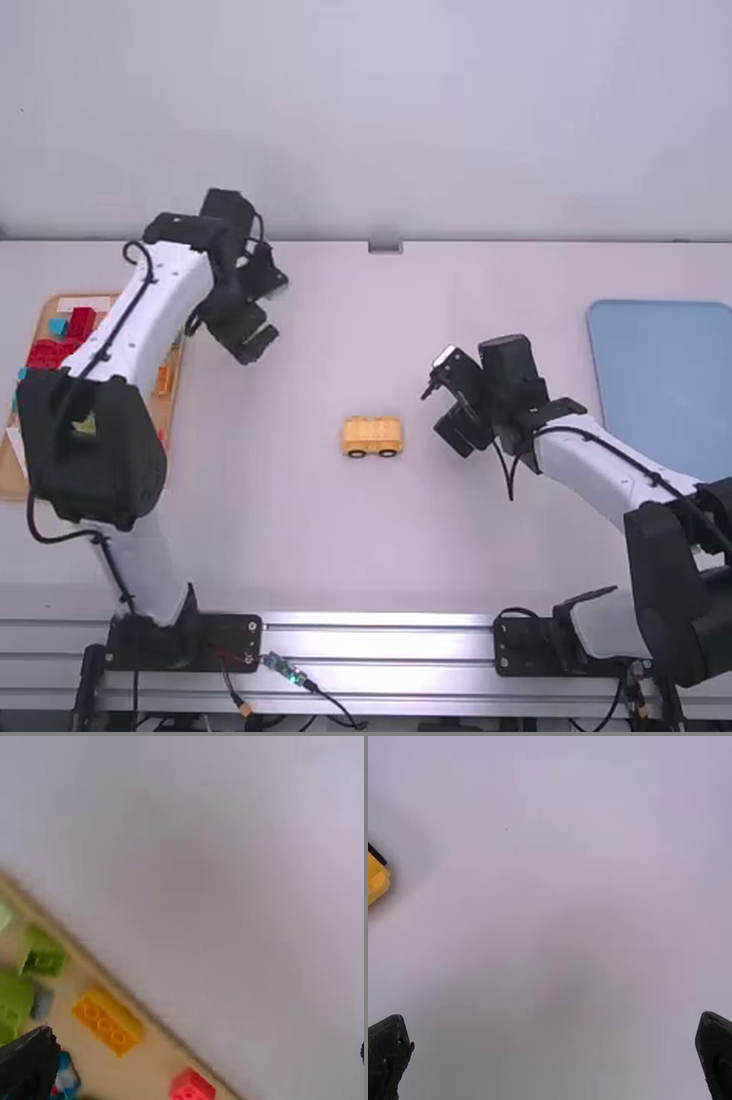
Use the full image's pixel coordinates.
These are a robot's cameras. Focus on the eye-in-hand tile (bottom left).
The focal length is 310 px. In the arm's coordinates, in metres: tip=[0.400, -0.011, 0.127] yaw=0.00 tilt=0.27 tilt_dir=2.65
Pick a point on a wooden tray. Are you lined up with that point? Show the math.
Wooden tray: pixel (148, 1074)
Going straight down, the gripper lands at: (255, 914)
Gap right in the picture ~ -0.098 m
Gap up in the picture ~ -0.174 m
Picture right, in the arm's axes = (cos(yaw), sin(yaw)) = (cos(0.00), sin(0.00)) = (1.000, 0.000)
Picture up, in the arm's axes = (-sin(yaw), cos(yaw)) = (0.000, 1.000)
Move = gap right * picture right + gap up * picture up = -0.098 * (1.000, 0.000) + (-0.174) * (0.000, 1.000) = (-0.098, -0.174) m
Target = tip + move = (0.400, -0.011) + (-0.098, -0.174) = (0.302, -0.185) m
Distance to move = sqrt((-0.098)**2 + (-0.174)**2) = 0.200 m
Lined up (within 0.02 m)? 0.200 >= 0.02, so no
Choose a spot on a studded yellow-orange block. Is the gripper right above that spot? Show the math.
Studded yellow-orange block: pixel (109, 1021)
Going straight down, the gripper lands at: (255, 914)
Gap right in the picture ~ -0.117 m
Gap up in the picture ~ -0.096 m
Picture right, in the arm's axes = (cos(yaw), sin(yaw)) = (cos(0.00), sin(0.00)) = (1.000, 0.000)
Picture up, in the arm's axes = (-sin(yaw), cos(yaw)) = (0.000, 1.000)
Move = gap right * picture right + gap up * picture up = -0.117 * (1.000, 0.000) + (-0.096) * (0.000, 1.000) = (-0.117, -0.096) m
Target = tip + move = (0.400, -0.011) + (-0.117, -0.096) = (0.283, -0.107) m
Distance to move = sqrt((-0.117)**2 + (-0.096)**2) = 0.151 m
Lined up (within 0.02 m)? 0.151 >= 0.02, so no
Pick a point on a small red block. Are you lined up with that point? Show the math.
Small red block: pixel (193, 1092)
Going straight down, the gripper lands at: (255, 914)
Gap right in the picture ~ -0.046 m
Gap up in the picture ~ -0.166 m
Picture right, in the arm's axes = (cos(yaw), sin(yaw)) = (cos(0.00), sin(0.00)) = (1.000, 0.000)
Picture up, in the arm's axes = (-sin(yaw), cos(yaw)) = (0.000, 1.000)
Move = gap right * picture right + gap up * picture up = -0.046 * (1.000, 0.000) + (-0.166) * (0.000, 1.000) = (-0.046, -0.166) m
Target = tip + move = (0.400, -0.011) + (-0.046, -0.166) = (0.354, -0.177) m
Distance to move = sqrt((-0.046)**2 + (-0.166)**2) = 0.172 m
Lined up (within 0.02 m)? 0.172 >= 0.02, so no
